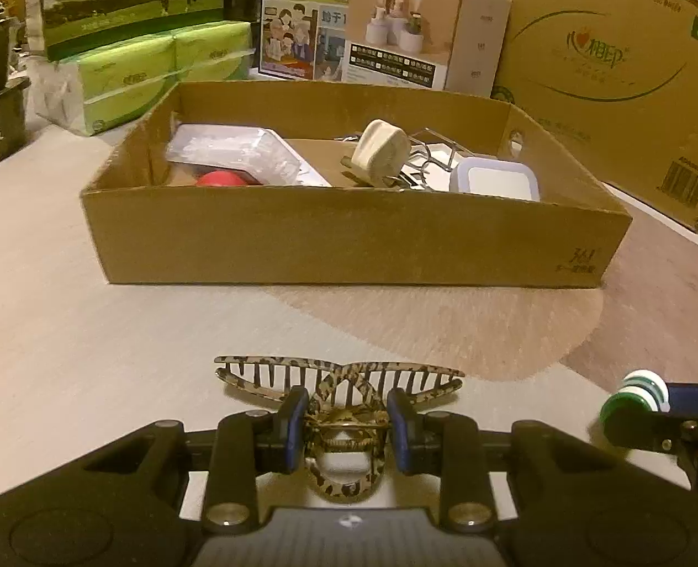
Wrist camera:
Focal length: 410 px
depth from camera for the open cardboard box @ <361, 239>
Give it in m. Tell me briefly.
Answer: Estimated at 0.214 metres.
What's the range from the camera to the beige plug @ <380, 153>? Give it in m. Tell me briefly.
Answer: 0.298 metres.
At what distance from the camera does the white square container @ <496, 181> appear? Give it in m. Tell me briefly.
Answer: Close to 0.256 metres.
